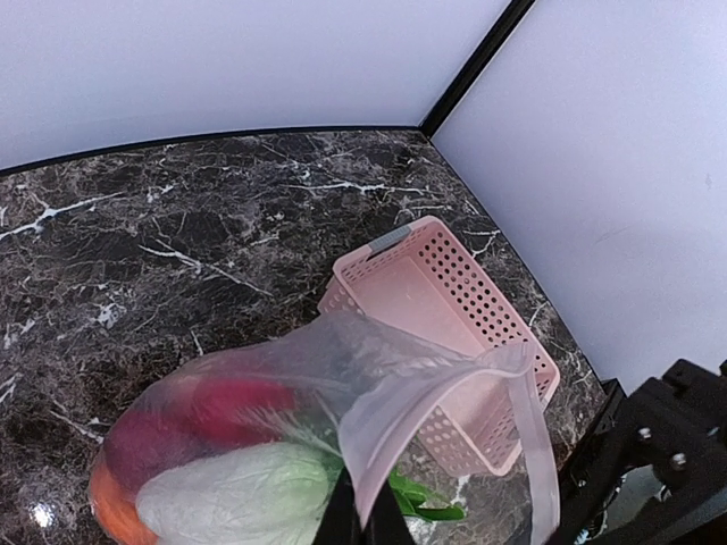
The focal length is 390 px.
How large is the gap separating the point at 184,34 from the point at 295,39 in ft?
0.564

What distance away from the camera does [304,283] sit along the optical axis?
0.484 m

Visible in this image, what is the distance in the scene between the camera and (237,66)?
496 millimetres

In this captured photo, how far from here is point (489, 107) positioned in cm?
77.9

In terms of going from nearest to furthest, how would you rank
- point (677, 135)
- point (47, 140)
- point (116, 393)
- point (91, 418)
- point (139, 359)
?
point (91, 418), point (116, 393), point (139, 359), point (47, 140), point (677, 135)

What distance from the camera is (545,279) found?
0.780 metres

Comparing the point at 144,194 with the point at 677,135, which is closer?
the point at 144,194

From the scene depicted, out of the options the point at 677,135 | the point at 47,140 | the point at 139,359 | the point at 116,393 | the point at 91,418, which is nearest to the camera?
the point at 91,418

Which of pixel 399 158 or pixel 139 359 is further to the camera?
pixel 399 158

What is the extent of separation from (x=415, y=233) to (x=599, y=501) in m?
0.420

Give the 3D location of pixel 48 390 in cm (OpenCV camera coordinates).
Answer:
(-29.3, 11.1, 28.2)

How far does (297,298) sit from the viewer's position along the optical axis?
467 mm

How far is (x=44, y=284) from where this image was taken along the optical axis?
0.329 m

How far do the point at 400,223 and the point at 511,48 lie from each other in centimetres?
48.4

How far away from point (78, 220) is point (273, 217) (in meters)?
0.258

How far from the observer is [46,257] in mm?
343

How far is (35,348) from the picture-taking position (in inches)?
11.58

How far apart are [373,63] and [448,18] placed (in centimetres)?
17.6

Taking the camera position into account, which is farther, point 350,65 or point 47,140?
point 350,65

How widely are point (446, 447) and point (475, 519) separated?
0.121m

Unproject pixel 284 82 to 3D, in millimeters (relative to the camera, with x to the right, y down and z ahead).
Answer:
(-112, -310, 572)

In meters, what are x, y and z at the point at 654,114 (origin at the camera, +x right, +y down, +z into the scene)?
(0.545, -0.290, 0.517)

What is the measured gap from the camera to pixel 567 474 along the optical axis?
1.616 ft
